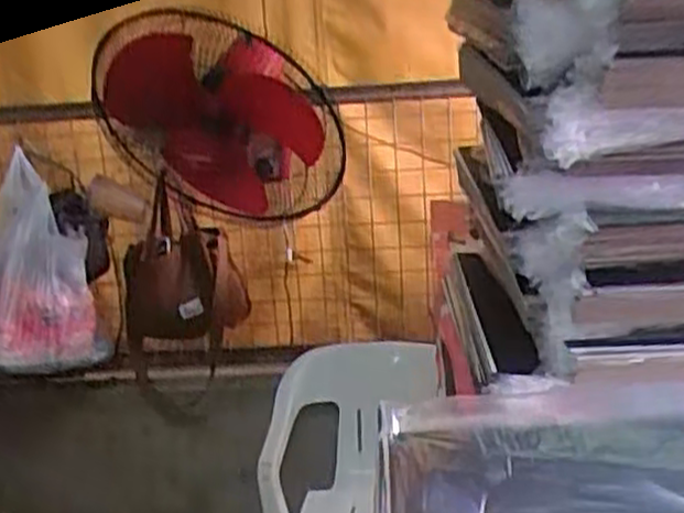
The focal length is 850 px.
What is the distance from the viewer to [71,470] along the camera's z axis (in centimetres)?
203.4

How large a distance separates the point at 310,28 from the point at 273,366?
1.062 metres

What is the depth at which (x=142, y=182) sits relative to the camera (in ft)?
5.838

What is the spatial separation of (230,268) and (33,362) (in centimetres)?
45.1

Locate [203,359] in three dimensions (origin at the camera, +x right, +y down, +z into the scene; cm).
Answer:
(-32.0, 23.7, 195.5)

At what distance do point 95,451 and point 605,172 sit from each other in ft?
5.141

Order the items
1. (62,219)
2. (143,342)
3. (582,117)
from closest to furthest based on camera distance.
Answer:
(582,117), (62,219), (143,342)

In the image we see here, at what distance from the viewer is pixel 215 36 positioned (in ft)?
4.633

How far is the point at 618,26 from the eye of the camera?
731 mm

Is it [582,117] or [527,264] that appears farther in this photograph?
[527,264]

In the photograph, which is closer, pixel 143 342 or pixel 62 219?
pixel 62 219

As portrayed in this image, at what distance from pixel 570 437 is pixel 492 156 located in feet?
1.391

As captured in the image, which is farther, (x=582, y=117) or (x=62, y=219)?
(x=62, y=219)

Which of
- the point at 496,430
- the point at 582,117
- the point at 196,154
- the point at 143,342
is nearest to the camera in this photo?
the point at 582,117

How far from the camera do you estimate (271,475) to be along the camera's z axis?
1862 mm

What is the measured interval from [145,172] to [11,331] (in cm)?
41.9

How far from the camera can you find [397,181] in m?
1.913

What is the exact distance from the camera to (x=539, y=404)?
88.3 centimetres

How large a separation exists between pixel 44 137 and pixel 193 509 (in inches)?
35.84

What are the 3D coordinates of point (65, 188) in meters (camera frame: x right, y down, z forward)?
(-0.624, -0.153, 1.920)

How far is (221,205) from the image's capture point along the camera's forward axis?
1654mm

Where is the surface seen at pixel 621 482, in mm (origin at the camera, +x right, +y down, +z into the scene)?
(259, 209, 780)

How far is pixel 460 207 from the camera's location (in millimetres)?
1693
